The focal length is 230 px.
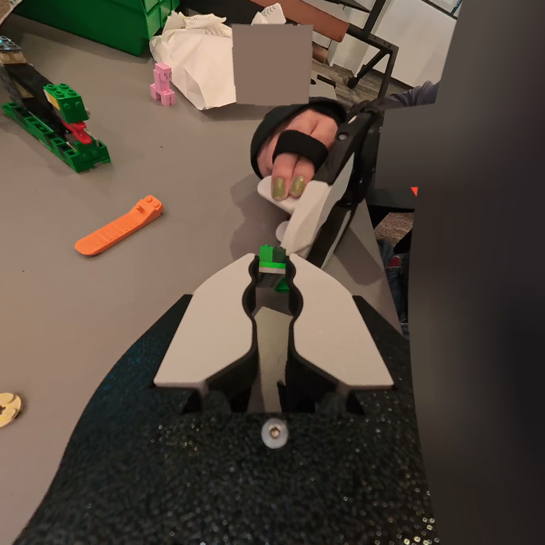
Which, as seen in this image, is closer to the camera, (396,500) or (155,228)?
(396,500)

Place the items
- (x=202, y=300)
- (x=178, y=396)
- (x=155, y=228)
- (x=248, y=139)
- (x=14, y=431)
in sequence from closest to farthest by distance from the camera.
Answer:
(x=178, y=396) < (x=202, y=300) < (x=14, y=431) < (x=155, y=228) < (x=248, y=139)

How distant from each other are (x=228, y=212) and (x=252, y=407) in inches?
6.91

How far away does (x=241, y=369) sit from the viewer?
0.226ft

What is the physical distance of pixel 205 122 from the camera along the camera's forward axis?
305 millimetres

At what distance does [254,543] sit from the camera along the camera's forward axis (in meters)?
0.04

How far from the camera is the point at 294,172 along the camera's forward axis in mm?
171

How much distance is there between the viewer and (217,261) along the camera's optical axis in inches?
8.00

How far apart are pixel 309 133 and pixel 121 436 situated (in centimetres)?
21.0

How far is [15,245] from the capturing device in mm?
161

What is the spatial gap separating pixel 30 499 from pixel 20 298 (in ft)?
0.35

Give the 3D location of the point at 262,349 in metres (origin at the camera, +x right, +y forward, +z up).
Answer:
(-0.008, 0.175, -0.059)

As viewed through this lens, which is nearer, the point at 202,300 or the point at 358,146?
the point at 202,300

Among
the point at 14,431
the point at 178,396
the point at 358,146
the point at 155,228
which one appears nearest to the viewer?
the point at 178,396

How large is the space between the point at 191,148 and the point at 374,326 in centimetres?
28.2

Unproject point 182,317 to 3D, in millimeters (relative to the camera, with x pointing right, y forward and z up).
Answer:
(-33, 84, -16)

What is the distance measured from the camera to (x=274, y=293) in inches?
8.05

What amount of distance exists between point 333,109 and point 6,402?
0.31 metres

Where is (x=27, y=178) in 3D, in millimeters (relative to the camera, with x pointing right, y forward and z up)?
(-201, 189, 77)

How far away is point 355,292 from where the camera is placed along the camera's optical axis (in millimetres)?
233

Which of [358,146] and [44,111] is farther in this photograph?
[44,111]

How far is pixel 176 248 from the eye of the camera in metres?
0.20

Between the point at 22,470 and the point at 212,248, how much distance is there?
0.17 meters
